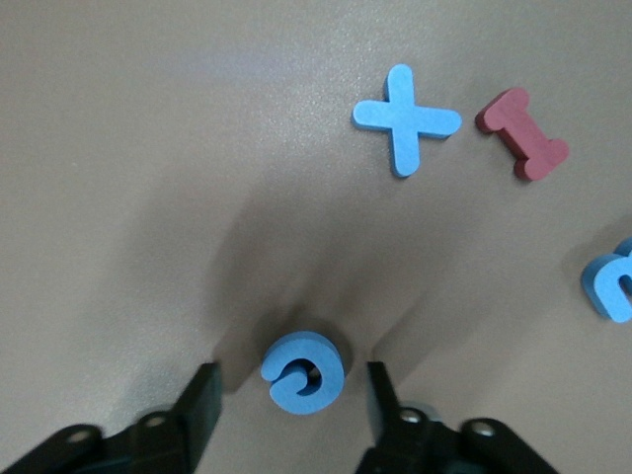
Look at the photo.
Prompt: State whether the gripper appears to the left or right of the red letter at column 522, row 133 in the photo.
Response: left

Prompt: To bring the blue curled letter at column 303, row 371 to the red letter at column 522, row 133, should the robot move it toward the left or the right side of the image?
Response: right

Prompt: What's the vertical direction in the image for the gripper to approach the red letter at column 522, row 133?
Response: up

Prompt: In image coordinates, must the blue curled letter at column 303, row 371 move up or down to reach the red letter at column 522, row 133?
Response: up

